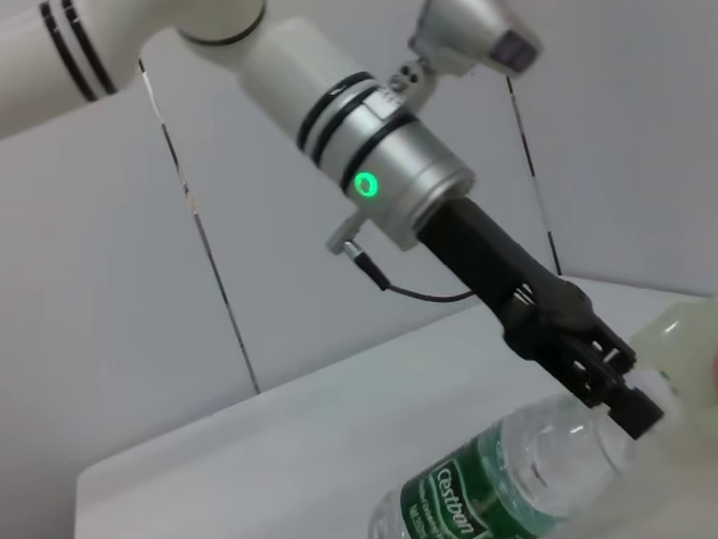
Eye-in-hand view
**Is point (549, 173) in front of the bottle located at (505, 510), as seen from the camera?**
no

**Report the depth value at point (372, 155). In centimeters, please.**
about 41.3 cm

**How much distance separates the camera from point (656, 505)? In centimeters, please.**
about 45.5 cm

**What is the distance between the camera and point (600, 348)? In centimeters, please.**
about 38.6 cm

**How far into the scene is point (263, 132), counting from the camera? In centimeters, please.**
about 90.0 cm

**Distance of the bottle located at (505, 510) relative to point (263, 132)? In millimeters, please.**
about 604 mm

